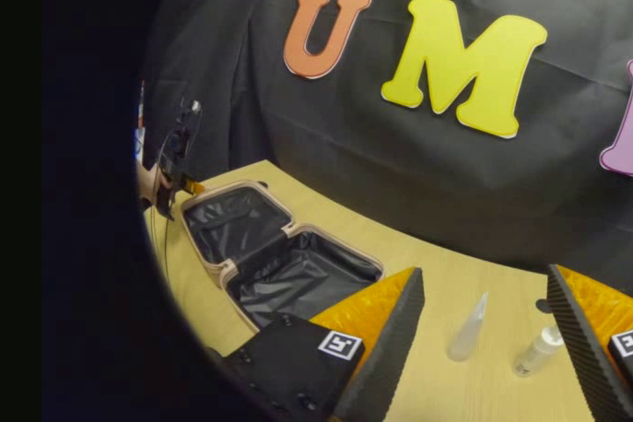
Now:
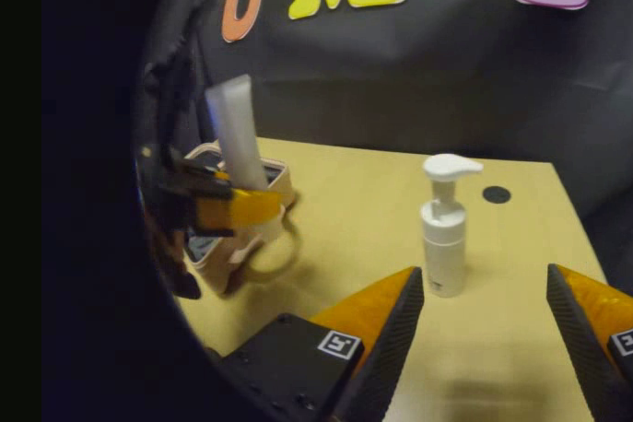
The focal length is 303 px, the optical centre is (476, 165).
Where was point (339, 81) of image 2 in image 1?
[424, 185]
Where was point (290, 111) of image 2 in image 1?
[364, 186]
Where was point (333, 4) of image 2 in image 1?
[437, 108]
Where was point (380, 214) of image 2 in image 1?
[455, 322]
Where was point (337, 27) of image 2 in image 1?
[437, 133]
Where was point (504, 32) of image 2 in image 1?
[581, 188]
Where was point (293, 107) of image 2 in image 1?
[367, 191]
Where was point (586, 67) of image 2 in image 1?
out of view
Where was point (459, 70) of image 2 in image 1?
[536, 205]
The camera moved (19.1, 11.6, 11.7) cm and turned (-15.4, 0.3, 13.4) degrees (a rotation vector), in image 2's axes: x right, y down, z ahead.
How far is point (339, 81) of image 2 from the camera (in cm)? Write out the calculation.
In image 1: (424, 185)
Lens distortion: too large to triangulate
Depth by eye ≈ 67.7 cm
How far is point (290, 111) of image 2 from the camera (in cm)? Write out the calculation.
In image 1: (364, 186)
Lens distortion: too large to triangulate
Depth by eye ≈ 72.0 cm
